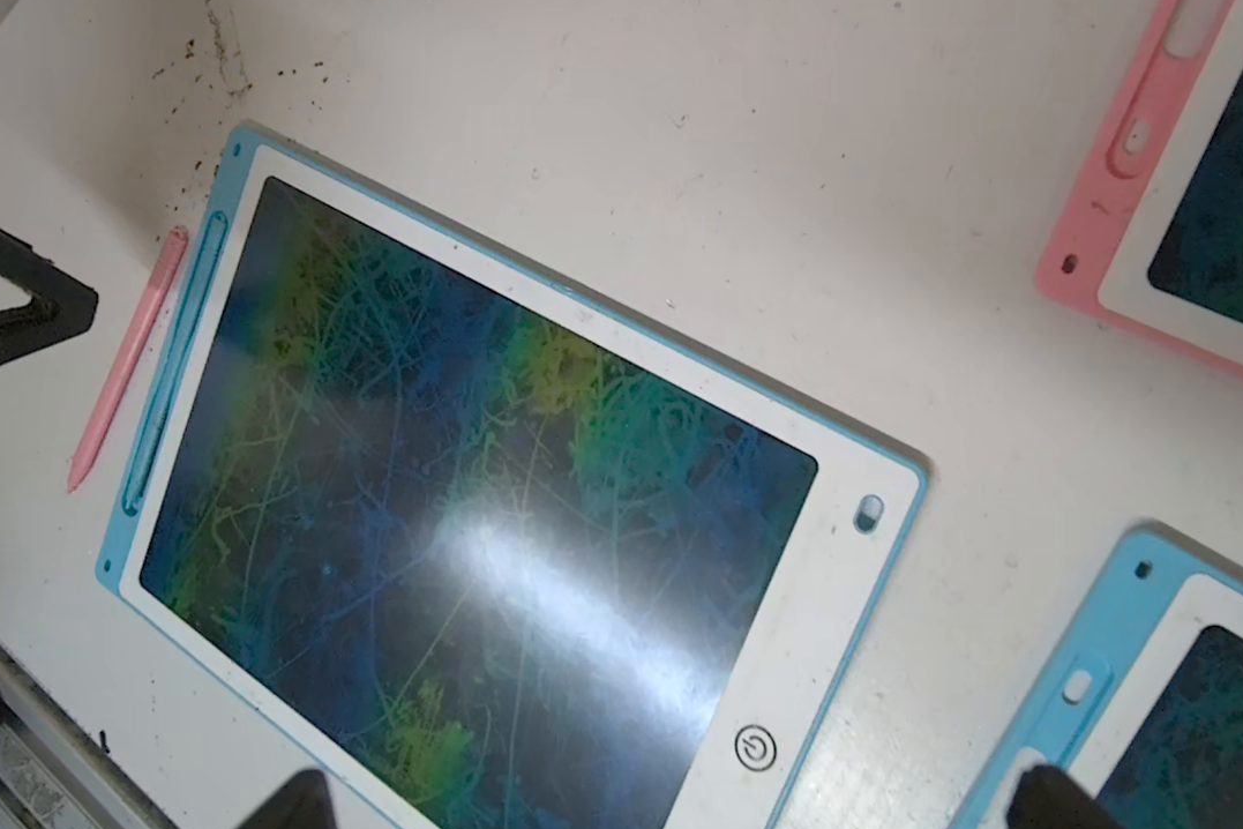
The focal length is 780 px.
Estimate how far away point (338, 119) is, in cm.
28.8
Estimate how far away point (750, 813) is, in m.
0.24
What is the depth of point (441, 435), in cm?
27.3
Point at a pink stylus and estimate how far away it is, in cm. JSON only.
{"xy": [173, 244], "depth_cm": 31.8}
